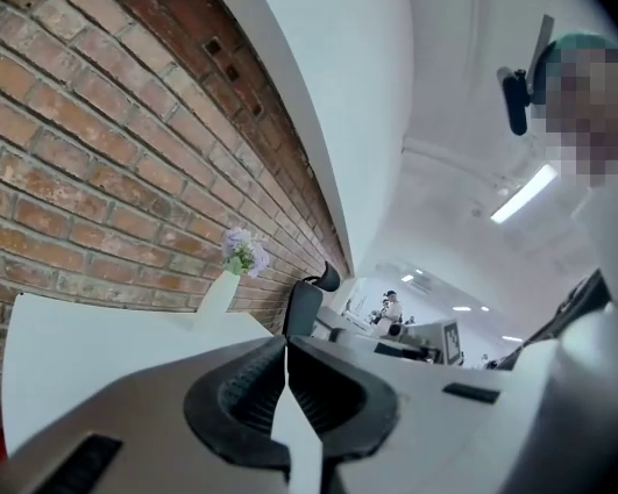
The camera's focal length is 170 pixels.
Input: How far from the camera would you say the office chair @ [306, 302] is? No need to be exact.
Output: Approx. 45 inches
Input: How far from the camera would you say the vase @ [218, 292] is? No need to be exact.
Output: Approx. 17 inches
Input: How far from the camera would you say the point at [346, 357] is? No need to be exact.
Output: Approx. 3 inches
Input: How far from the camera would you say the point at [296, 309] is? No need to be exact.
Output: Approx. 40 inches
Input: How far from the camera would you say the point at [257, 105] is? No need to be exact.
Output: Approx. 16 inches
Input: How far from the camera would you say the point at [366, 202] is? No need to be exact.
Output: Approx. 51 inches
